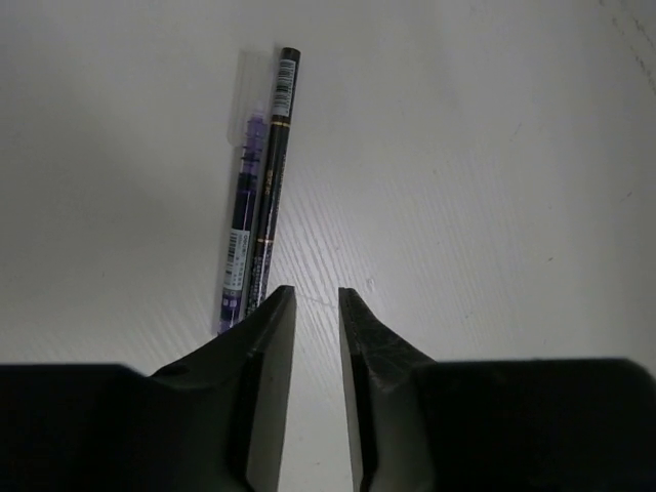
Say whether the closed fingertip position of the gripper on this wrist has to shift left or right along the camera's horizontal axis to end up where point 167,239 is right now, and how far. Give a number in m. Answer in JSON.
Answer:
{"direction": "left", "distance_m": 0.071}

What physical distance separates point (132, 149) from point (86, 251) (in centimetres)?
5.0

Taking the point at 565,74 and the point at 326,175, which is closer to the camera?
the point at 326,175

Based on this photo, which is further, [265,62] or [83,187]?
[265,62]

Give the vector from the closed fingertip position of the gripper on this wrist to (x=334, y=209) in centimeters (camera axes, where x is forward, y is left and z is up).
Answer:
(6.9, -0.8, 3.9)

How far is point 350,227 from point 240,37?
4.25 inches

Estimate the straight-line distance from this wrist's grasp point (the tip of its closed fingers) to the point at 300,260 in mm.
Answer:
68

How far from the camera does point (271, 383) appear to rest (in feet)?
0.293

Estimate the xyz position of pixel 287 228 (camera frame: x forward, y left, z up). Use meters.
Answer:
(0.210, 0.023, 0.012)

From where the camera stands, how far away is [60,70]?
161mm

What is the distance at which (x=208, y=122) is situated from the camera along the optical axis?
0.186 meters

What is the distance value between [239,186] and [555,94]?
22.1 cm

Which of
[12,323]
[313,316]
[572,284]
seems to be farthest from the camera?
[572,284]

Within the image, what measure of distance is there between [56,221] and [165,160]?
5.2 centimetres

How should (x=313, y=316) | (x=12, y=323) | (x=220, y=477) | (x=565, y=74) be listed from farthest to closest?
1. (x=565, y=74)
2. (x=313, y=316)
3. (x=12, y=323)
4. (x=220, y=477)

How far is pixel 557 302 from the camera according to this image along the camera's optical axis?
0.303m

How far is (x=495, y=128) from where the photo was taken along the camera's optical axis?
25.2 centimetres

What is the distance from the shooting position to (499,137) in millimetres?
255

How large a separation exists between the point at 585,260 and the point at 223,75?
0.949 ft

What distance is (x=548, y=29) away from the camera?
255mm

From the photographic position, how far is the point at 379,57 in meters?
0.214

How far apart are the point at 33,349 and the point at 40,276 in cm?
3.3

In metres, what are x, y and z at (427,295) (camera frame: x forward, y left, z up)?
(0.253, -0.061, -0.028)

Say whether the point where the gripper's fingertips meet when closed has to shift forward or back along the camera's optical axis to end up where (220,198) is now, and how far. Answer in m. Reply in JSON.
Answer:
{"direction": "forward", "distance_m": 0.045}

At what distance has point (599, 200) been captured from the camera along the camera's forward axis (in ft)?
0.990

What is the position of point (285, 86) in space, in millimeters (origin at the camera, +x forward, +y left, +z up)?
(193, 22, 80)

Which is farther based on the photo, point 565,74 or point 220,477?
point 565,74
